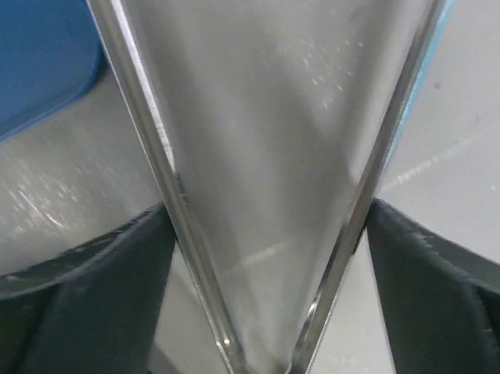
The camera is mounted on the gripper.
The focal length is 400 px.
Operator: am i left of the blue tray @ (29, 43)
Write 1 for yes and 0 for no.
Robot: 0
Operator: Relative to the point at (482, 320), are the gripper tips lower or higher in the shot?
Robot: higher
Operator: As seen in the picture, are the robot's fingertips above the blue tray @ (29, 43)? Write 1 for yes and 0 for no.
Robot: 0
